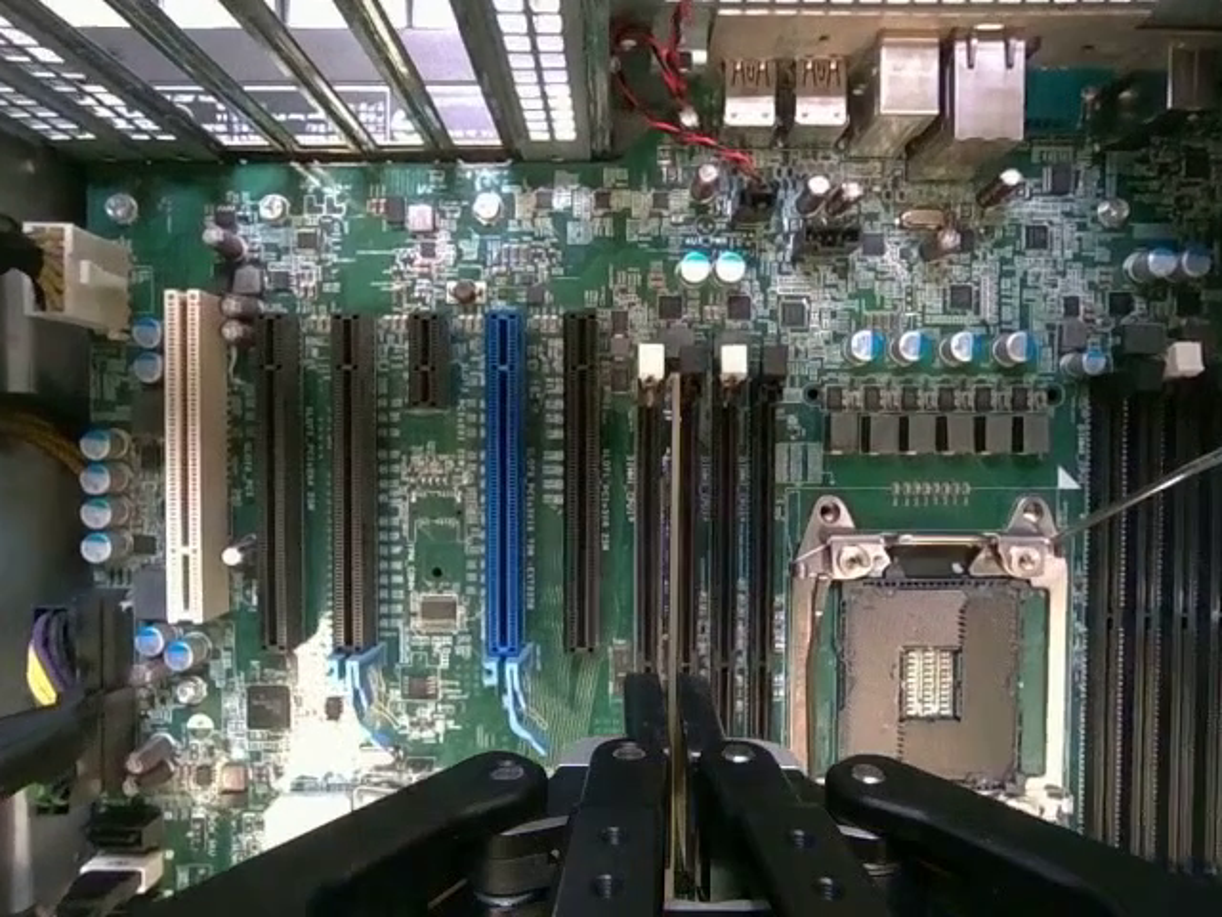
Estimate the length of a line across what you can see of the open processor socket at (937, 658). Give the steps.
Actual size ≈ 7.6 cm
Opposite edges: (791, 658), (1064, 658)
Size in the image = 1064 - 791 = 273 px
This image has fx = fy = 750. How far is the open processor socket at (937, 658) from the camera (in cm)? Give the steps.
Depth = focal length × actual size / size in the image = 750 × 7.6 / 273 = 20.9 cm
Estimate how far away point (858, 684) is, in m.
0.206
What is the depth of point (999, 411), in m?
0.205
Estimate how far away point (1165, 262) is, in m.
0.197
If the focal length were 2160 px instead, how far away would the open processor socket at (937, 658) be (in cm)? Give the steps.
Depth = focal length × actual size / size in the image = 2160 × 7.6 / 273 = 60.1 cm
